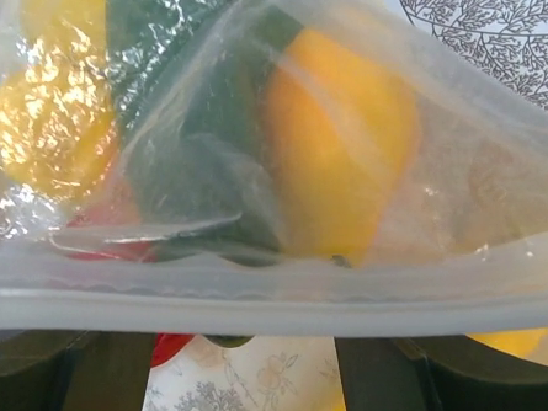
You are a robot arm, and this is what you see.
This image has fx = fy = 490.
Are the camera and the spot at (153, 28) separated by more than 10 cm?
Yes.
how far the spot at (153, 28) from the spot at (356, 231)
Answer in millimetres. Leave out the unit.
130
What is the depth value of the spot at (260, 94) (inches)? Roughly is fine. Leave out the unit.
8
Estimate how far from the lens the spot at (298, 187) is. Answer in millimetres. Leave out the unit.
195
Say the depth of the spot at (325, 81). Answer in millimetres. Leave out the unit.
191
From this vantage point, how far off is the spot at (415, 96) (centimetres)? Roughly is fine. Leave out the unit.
20
